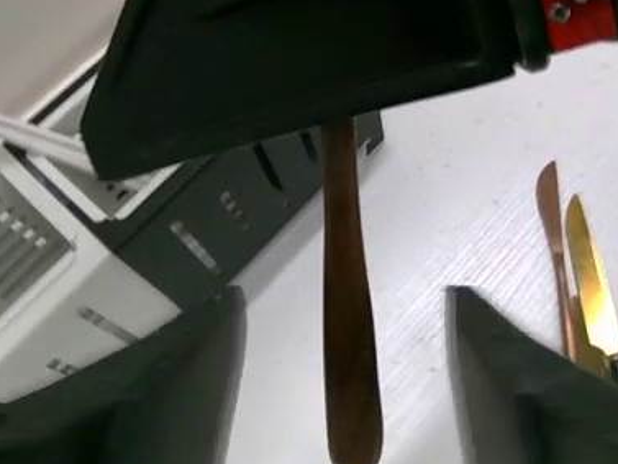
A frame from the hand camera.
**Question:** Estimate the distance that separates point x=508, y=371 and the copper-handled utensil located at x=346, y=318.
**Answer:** Roughly 1.8 inches.

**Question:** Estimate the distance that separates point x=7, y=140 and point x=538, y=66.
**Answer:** Roughly 13.5 inches.

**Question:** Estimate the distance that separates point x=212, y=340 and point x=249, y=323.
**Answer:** Roughly 12.4 inches.

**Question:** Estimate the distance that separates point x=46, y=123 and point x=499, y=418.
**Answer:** Roughly 13.3 inches.

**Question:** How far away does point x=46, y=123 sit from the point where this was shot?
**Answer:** Estimated at 14.5 inches.

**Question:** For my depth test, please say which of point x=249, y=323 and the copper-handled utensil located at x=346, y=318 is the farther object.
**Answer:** The farther one is point x=249, y=323.

